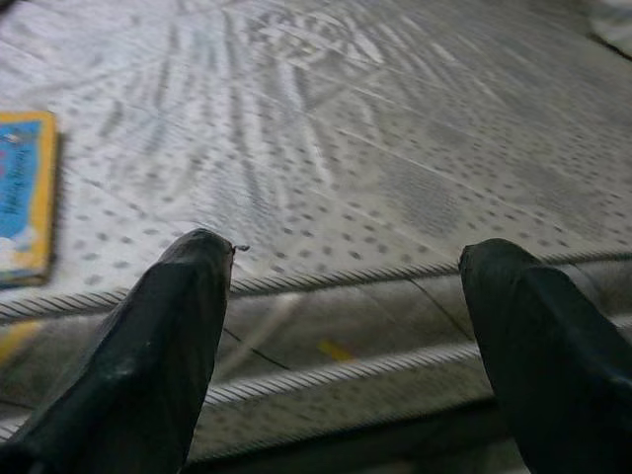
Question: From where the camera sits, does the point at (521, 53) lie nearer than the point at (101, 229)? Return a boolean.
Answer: False

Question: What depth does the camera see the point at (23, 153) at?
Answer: 29.4 centimeters

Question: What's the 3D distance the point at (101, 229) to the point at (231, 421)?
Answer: 16.9 centimeters

